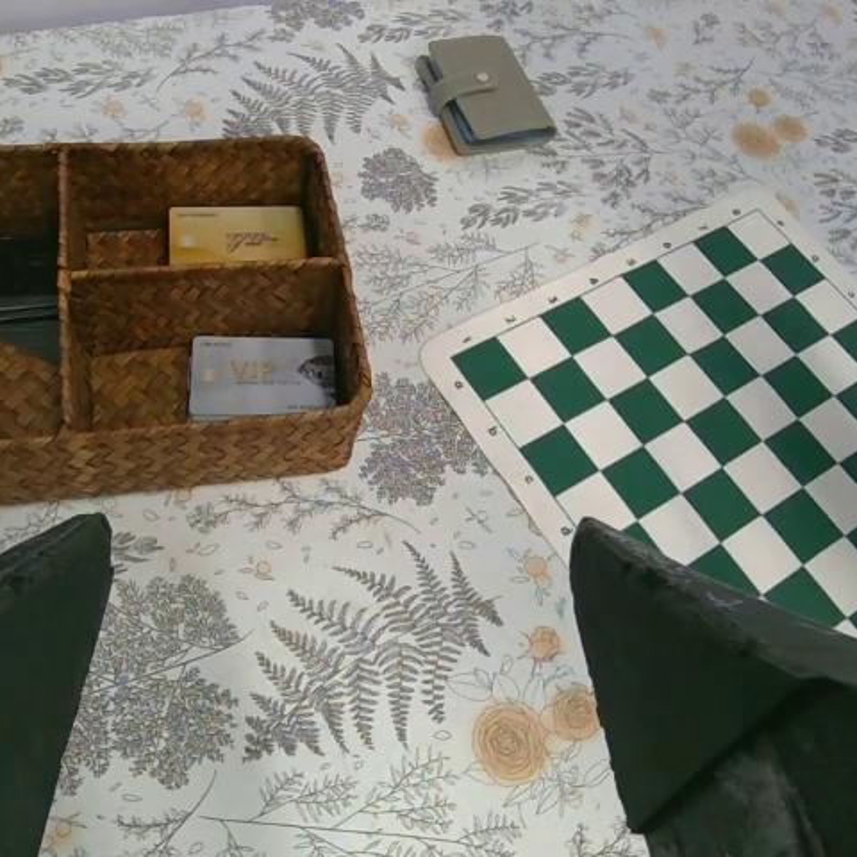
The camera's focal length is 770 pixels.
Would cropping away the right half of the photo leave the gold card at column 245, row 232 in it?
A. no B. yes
B.
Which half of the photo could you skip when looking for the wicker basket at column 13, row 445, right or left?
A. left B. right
B.
